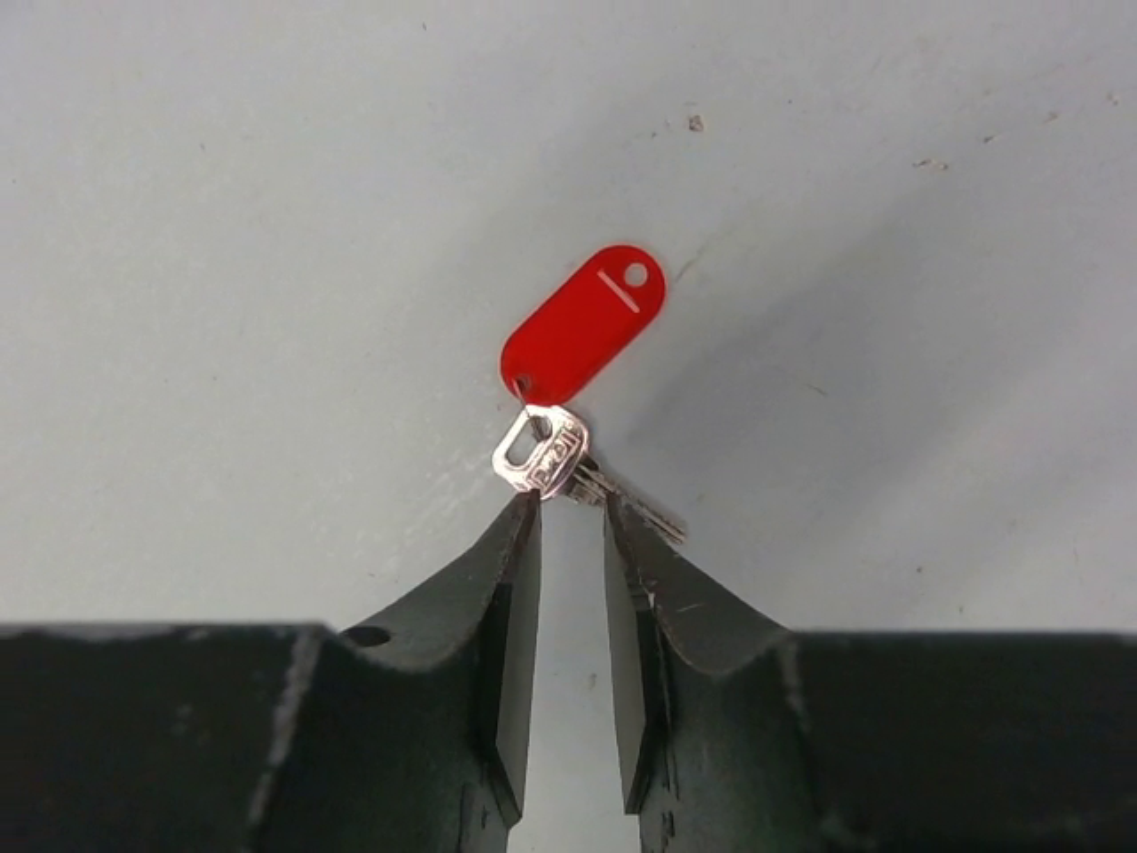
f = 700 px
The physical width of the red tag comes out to 2.2 cm.
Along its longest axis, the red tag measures 4.9 cm.
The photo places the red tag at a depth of 17.6 cm.
